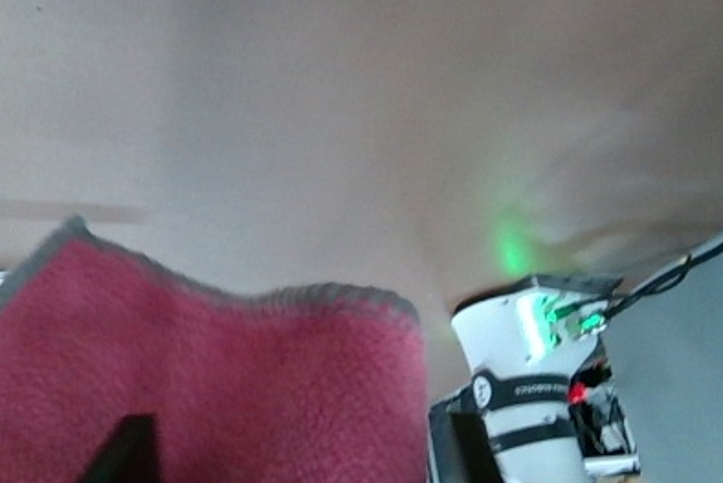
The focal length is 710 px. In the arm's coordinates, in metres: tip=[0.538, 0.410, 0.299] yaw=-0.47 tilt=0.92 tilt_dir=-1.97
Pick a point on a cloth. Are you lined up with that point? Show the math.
Cloth: at (219, 443)
Going straight down, the gripper lands at: (297, 335)
Error right in the picture ≈ -0.019 m
Error up in the picture ≈ 0.006 m (measured in the arm's xy plane; from this camera angle, the point appears below the landing spot)
Picture right, in the arm's axes = (cos(yaw), sin(yaw)) = (cos(-0.47), sin(-0.47)) = (0.892, -0.453)
Picture up, in the arm's axes = (-sin(yaw), cos(yaw)) = (0.453, 0.892)
Move = error right × picture right + error up × picture up = -0.019 × (0.892, -0.453) + 0.006 × (0.453, 0.892) = (-0.014, 0.014) m
Goal = tip + move = (0.538, 0.410) + (-0.014, 0.014) = (0.524, 0.424) m
Length of the move = √((-0.014)² + 0.014²) = 0.01980 m
Lined up (within 0.02 m)? 0.01980 < 0.02, so yes
